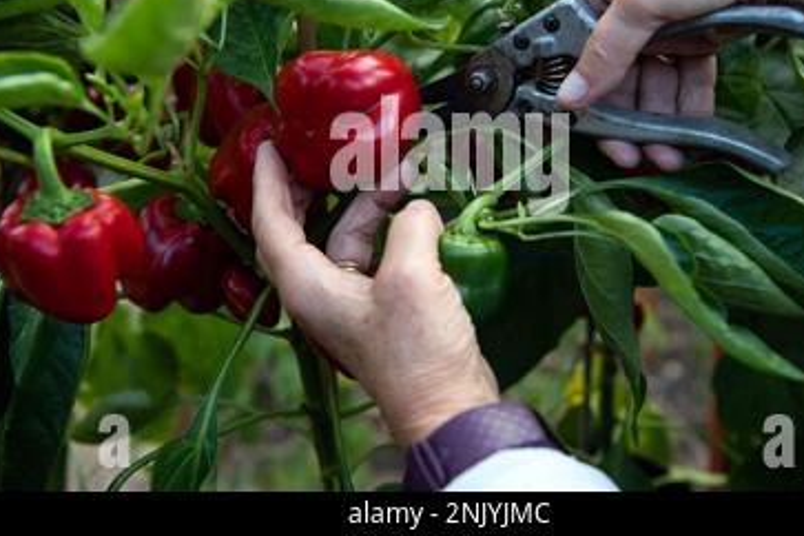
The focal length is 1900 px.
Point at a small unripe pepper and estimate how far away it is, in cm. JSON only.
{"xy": [475, 264], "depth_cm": 92.8}
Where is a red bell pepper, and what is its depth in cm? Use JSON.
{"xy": [67, 246], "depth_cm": 92.1}
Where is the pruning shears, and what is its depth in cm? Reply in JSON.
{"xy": [559, 49], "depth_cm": 99.7}
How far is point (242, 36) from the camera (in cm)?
96.9
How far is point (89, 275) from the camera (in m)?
0.93
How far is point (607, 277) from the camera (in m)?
0.95
